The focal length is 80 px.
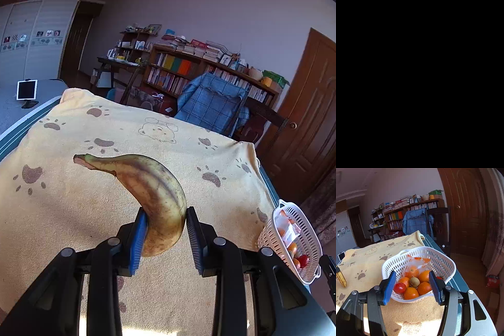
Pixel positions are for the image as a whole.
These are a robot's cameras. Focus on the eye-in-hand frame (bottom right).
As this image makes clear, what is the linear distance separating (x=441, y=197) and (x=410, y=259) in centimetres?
139.1

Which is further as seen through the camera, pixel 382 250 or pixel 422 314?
pixel 382 250

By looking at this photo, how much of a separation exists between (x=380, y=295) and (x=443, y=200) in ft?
5.028

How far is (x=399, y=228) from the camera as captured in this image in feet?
6.513

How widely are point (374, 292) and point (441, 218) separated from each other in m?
1.229

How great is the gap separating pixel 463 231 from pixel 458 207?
0.447 m

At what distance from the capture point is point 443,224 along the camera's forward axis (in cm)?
129.1

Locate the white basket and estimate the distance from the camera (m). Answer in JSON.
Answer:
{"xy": [438, 257], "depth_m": 0.233}

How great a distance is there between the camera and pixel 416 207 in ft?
4.648

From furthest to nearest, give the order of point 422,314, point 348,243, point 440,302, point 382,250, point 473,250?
point 348,243 → point 473,250 → point 382,250 → point 422,314 → point 440,302

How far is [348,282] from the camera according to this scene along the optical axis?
0.756 ft

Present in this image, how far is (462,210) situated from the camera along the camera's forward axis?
1.120 m

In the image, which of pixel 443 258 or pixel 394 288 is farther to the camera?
pixel 443 258

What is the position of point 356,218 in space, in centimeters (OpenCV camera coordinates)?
(-419.4, -233.0, 367.9)

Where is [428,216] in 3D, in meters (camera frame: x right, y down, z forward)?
(0.147, -0.562, 1.181)

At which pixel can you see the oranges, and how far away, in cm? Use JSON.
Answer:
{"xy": [411, 292], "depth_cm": 16.3}

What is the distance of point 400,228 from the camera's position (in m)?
1.952

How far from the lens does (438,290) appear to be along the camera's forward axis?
3.03 inches

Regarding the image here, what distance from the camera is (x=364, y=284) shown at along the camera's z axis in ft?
0.745
